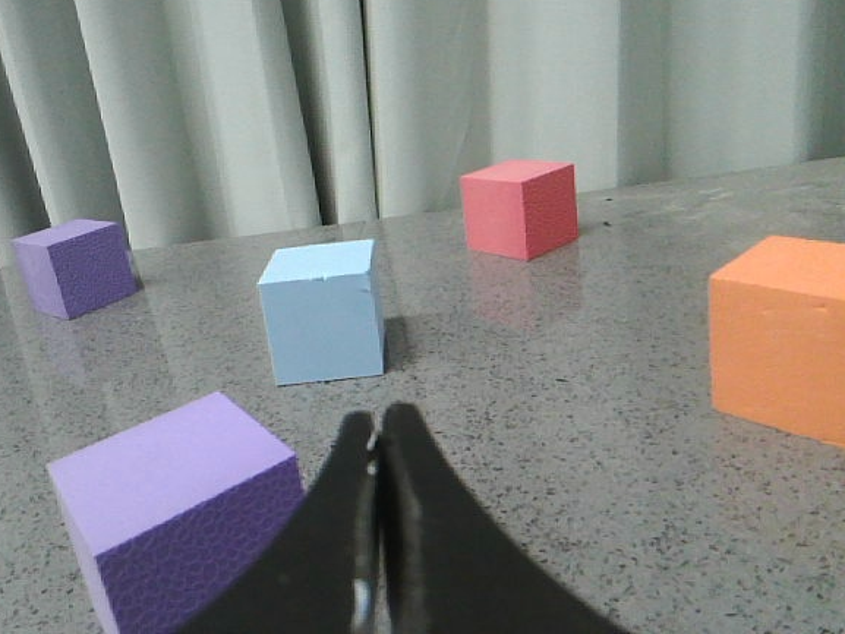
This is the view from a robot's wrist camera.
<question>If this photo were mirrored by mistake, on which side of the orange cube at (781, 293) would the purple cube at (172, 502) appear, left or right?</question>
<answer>right</answer>
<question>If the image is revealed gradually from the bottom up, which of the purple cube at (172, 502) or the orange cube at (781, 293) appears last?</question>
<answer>the orange cube</answer>
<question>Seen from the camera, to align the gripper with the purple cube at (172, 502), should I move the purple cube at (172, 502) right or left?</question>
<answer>right</answer>
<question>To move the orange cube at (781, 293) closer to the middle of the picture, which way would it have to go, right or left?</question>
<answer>left</answer>
